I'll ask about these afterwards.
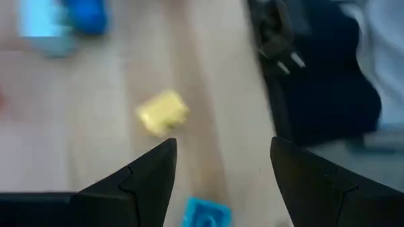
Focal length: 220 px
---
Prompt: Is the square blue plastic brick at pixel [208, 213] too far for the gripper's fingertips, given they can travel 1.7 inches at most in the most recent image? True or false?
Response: true

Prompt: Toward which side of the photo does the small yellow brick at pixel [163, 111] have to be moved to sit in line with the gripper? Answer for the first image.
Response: right

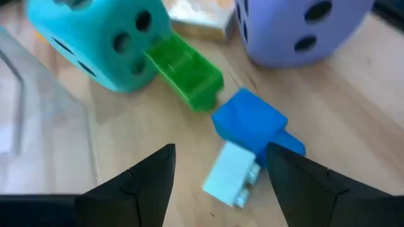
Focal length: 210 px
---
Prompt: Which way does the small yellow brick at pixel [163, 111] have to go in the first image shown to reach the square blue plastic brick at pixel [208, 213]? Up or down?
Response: down

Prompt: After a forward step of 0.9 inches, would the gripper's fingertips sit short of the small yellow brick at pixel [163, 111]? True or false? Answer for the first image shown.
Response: true

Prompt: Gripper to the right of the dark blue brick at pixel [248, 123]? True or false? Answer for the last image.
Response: false

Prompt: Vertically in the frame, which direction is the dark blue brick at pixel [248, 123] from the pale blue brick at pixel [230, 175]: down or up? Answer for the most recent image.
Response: up

